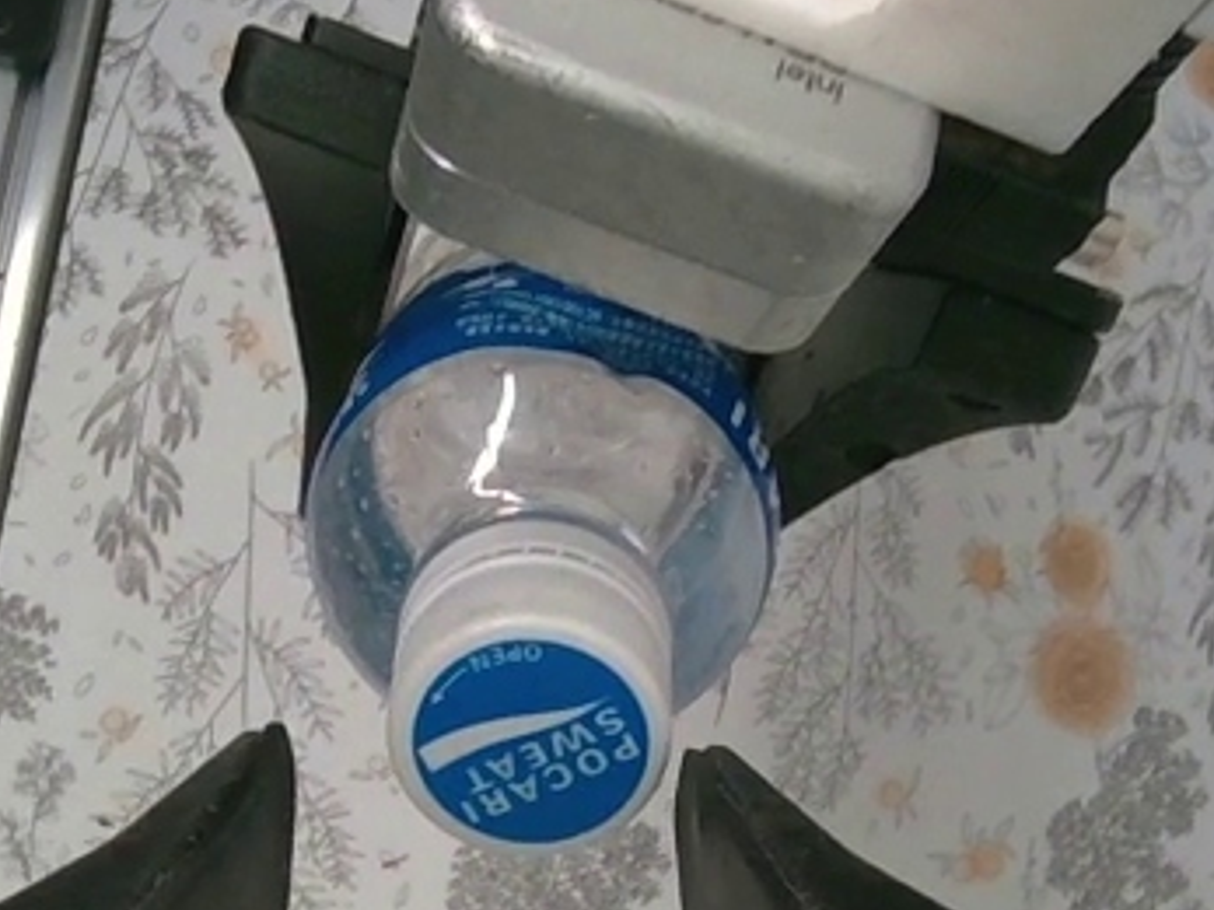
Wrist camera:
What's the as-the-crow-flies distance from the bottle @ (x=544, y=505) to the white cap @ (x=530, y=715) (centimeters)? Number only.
2.9

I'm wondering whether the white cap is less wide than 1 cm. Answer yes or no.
no

